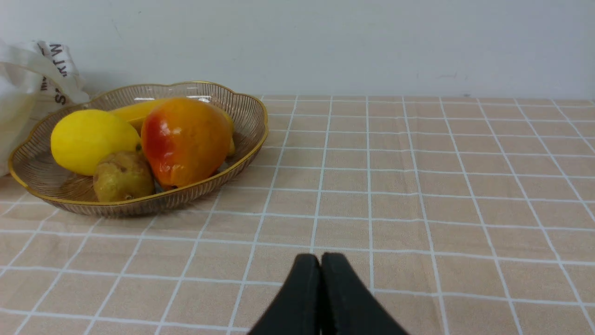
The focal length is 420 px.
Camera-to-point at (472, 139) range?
About 48.4 cm.
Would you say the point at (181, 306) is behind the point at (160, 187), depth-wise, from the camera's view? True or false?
False.
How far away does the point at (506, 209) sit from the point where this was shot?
About 38.3 cm.
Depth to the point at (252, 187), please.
About 41.6 cm.
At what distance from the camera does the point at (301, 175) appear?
About 43.4 cm.
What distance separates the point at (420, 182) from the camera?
About 41.9 cm.
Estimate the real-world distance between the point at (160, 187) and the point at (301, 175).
About 13.7 cm.
